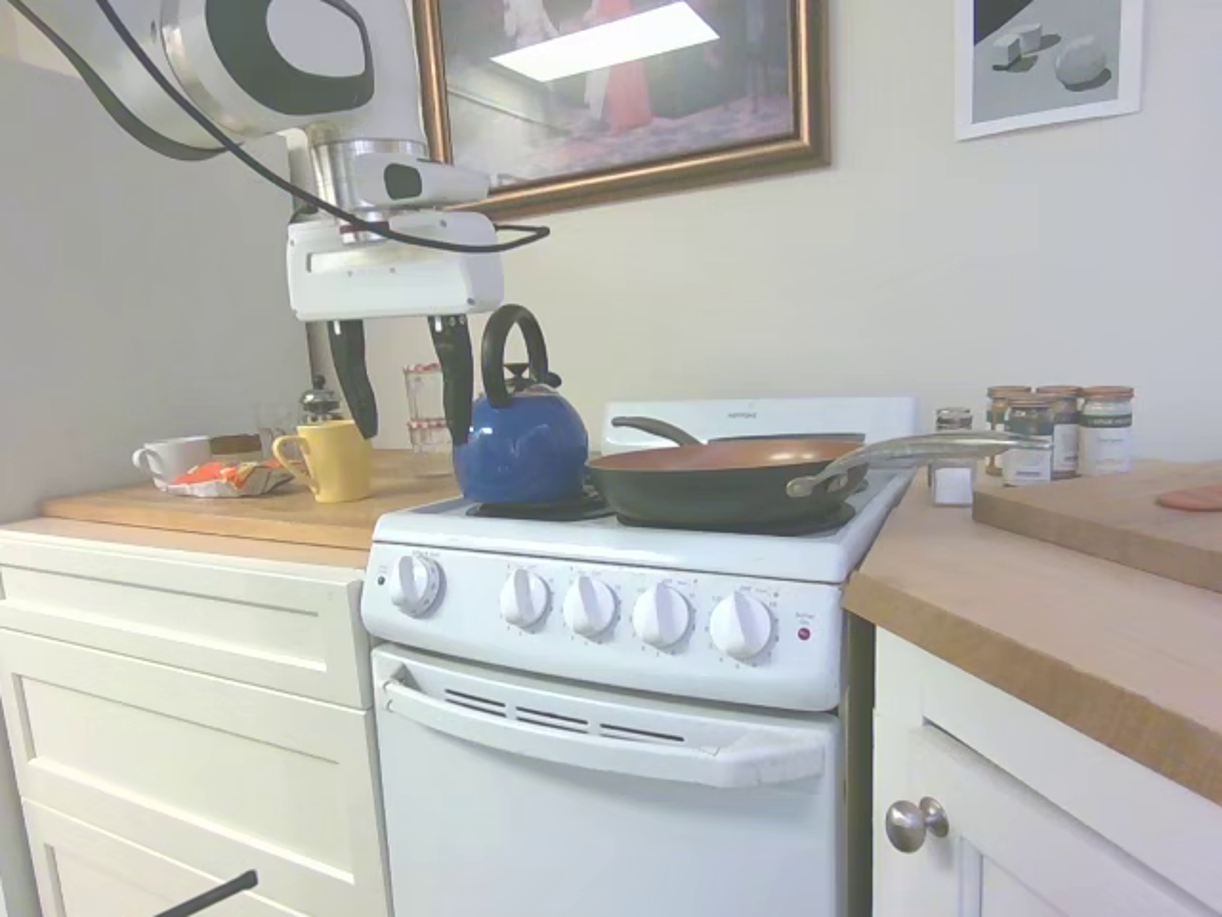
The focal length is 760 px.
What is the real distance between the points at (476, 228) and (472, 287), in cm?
4.3
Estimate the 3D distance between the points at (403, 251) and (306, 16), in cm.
15.7
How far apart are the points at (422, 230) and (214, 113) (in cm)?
14.3
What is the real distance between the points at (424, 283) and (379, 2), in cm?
18.9
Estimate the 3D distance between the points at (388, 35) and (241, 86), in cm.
12.3
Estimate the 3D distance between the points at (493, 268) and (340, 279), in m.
0.135
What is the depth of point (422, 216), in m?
0.529
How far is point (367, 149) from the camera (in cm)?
53.1
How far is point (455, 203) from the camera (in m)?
0.538
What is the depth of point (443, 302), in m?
0.550
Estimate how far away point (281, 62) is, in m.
0.447
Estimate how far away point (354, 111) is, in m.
0.510
